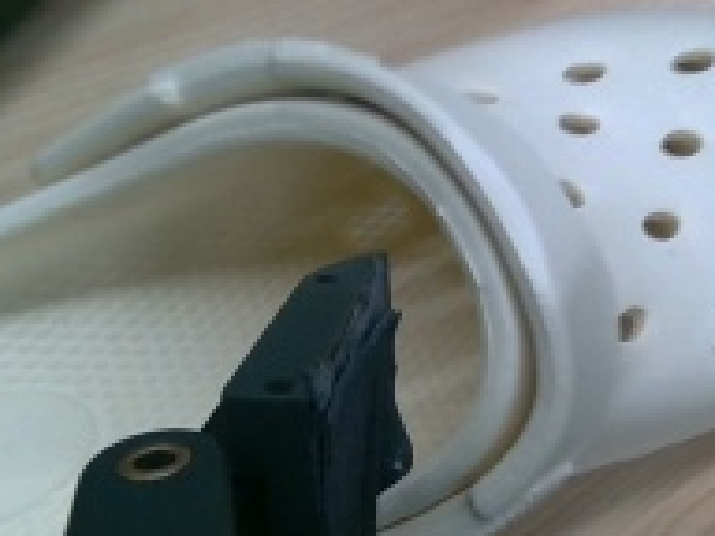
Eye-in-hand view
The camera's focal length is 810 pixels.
Q1. Taking depth into account, what's the distance between point (x=161, y=254) and point (x=593, y=515)?
A1. 124 millimetres

Q2. What distance is there between point (x=57, y=1) and point (x=150, y=247)?
A2. 75 millimetres

Q3. What's the distance to point (x=161, y=254) from the camera position?
A3. 209 millimetres

